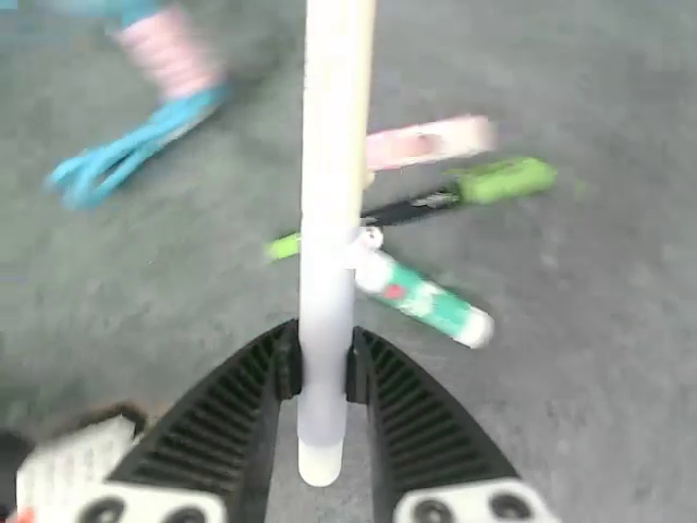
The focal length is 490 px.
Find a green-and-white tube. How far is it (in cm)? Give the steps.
Location: (393, 283)
Edges: (412, 316), (432, 282)
Size in pixels = sqrt((432 - 412)^2 + (316 - 282)^2) = 39 px
Real size: about 1.9 cm
Depth = focal length * real size / size in pixels = 490 * 1.9 / 39 = 23.9 cm
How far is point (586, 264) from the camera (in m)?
0.264
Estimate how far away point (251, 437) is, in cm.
9.1
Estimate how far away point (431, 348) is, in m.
0.267
